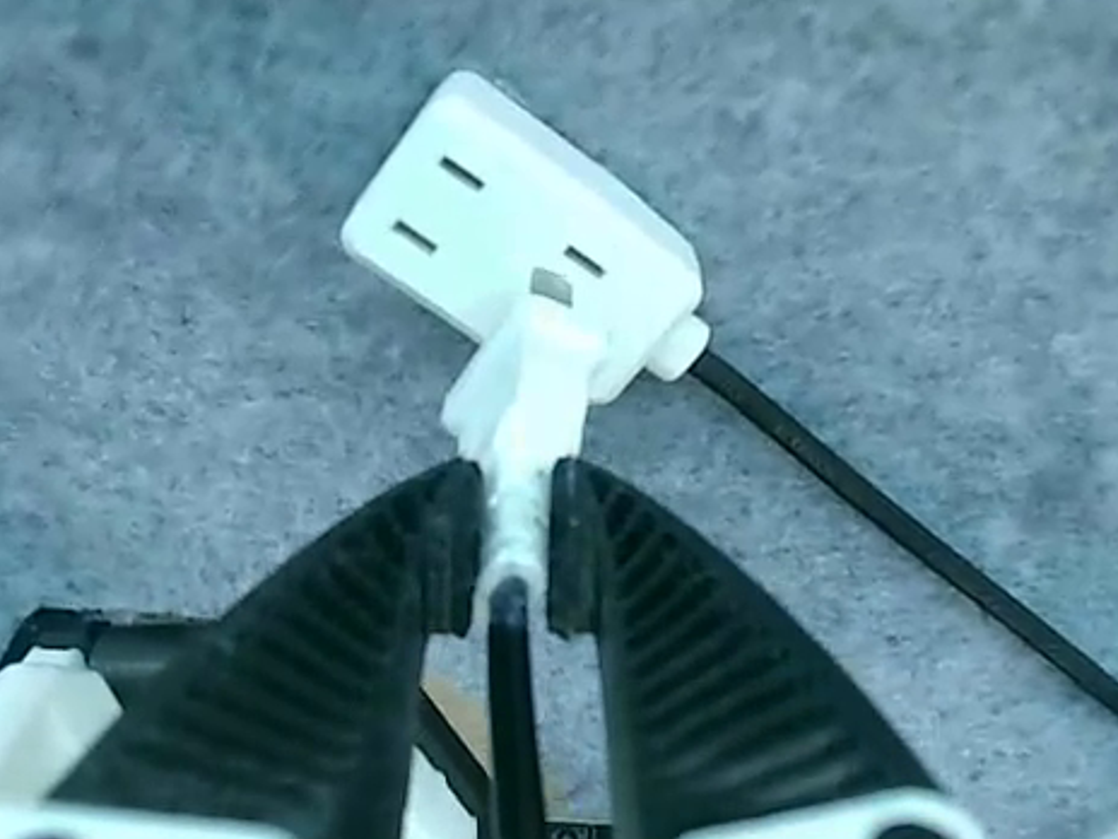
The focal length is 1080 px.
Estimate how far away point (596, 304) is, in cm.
15.7
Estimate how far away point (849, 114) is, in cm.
16.2
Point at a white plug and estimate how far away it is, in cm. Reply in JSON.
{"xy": [480, 201], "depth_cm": 15.2}
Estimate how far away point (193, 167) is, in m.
0.17
